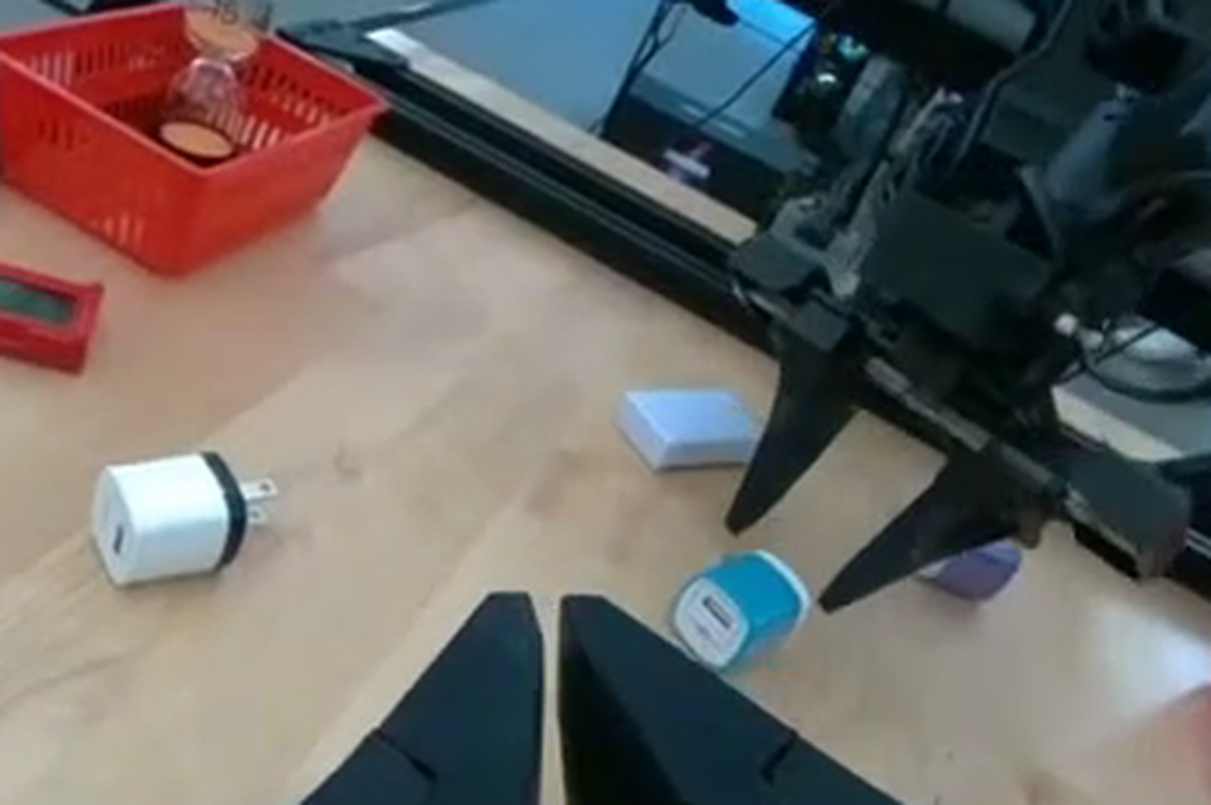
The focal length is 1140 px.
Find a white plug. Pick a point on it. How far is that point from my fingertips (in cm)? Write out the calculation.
Where the fingertips would meet: at (544, 635), depth ≈ 11.0 cm
White plug: at (176, 509), depth ≈ 31.1 cm
Ahead = object depth - fingertip depth = 31.1 - 11.0 = 20.1 cm
Right of the fingertips ≈ -8.2 cm
Down from the fingertips ≈ 0.1 cm
Total distance = √(ahead² + right² + down²) = √(20.1² + (-8.2)² + 0.1²) = 21.7 cm
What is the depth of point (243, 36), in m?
0.504
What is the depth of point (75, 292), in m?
0.394
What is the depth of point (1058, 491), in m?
0.357
